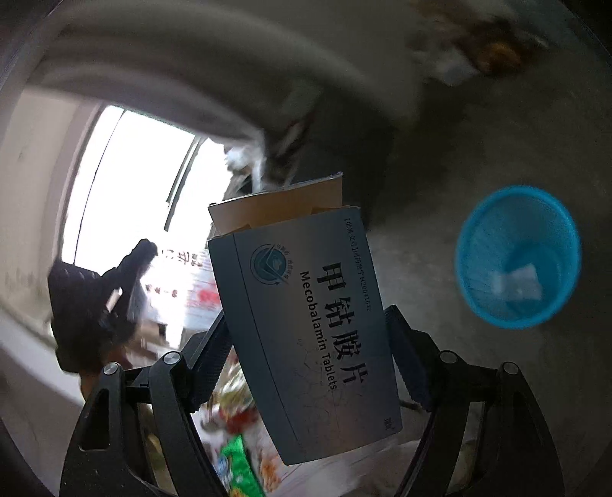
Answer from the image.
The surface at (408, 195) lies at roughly 844 mm from the camera.
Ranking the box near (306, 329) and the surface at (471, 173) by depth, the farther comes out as the surface at (471, 173).
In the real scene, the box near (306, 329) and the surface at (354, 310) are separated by 21 mm, point to point.
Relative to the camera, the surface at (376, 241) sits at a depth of 937 mm.
